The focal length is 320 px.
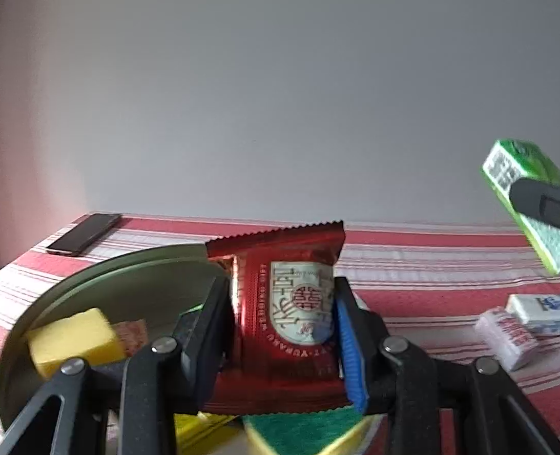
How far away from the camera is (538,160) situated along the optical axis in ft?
0.382

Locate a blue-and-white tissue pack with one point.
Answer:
(550, 313)

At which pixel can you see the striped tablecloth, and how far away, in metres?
(442, 262), 0.389 metres

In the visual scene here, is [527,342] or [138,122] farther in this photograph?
[138,122]

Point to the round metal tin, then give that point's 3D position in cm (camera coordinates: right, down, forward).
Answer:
[84,282], at (-17.3, 5.2, 23.6)

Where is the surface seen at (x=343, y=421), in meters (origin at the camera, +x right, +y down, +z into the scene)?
(0.036, 0.113, 0.153)

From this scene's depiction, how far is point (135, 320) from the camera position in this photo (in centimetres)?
24.7

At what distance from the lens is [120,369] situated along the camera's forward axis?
0.072 m

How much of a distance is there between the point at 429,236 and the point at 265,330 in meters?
0.446

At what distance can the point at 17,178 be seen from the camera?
0.553 m

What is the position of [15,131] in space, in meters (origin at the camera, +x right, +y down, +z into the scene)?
(-0.617, -0.210, 0.509)

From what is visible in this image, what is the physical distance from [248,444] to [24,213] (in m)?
0.760

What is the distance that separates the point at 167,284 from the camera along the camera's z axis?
27.5 cm

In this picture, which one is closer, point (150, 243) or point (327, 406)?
point (327, 406)

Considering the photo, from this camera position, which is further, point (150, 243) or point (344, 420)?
point (150, 243)

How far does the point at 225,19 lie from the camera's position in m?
0.416

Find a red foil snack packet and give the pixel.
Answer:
(289, 256)

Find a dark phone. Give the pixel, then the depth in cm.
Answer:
[84, 233], 44.9 cm

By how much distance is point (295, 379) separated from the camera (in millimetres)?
88

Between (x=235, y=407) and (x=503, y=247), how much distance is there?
1.641ft

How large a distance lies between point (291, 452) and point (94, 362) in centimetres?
13.5

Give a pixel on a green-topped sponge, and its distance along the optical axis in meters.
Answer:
(304, 436), 0.147 meters

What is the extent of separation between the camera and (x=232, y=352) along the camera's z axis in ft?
0.308
